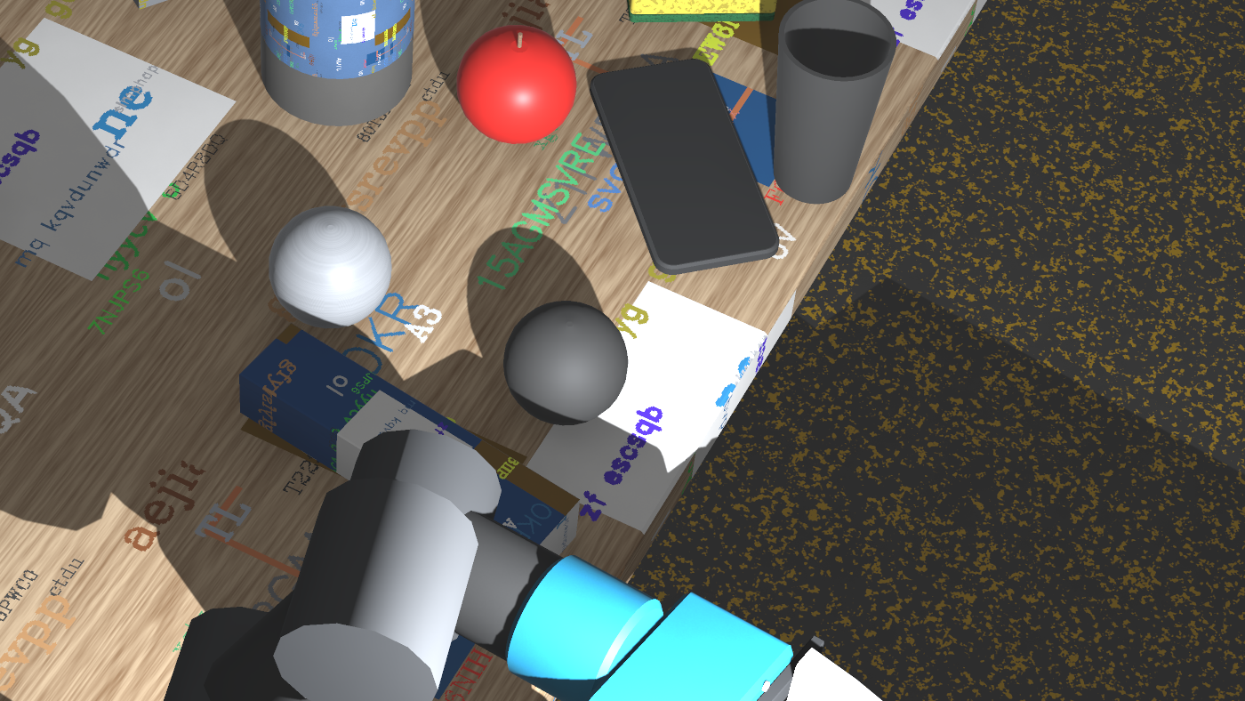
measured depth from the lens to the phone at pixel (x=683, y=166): 1.91 metres
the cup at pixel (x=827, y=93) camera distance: 1.82 metres
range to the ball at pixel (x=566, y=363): 1.75 metres
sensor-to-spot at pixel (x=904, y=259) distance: 2.81 metres
